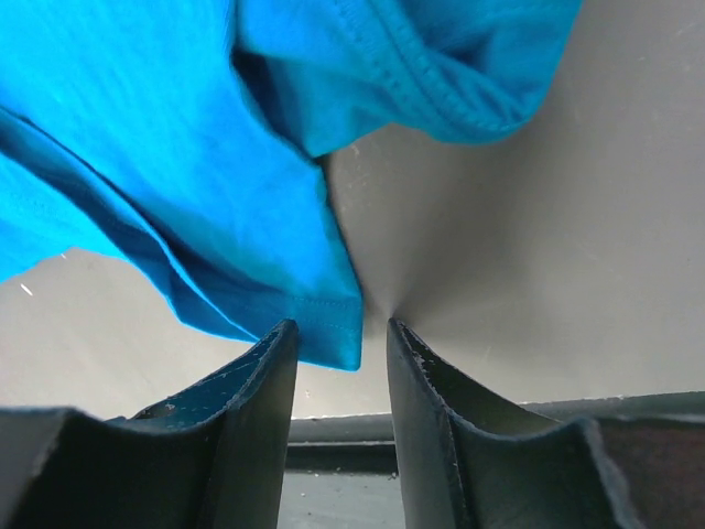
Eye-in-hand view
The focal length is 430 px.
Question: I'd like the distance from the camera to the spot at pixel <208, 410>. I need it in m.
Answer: Close to 0.073 metres.

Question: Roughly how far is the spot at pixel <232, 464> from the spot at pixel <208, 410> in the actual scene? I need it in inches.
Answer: I get 0.5 inches.

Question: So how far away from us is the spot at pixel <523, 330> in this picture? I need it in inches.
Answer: Estimated at 5.1 inches.

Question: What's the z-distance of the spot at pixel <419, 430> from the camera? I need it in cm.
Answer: The spot at pixel <419, 430> sits about 8.4 centimetres away.

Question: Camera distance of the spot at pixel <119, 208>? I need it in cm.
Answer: The spot at pixel <119, 208> sits about 14.5 centimetres away.

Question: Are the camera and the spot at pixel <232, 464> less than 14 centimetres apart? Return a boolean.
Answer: True

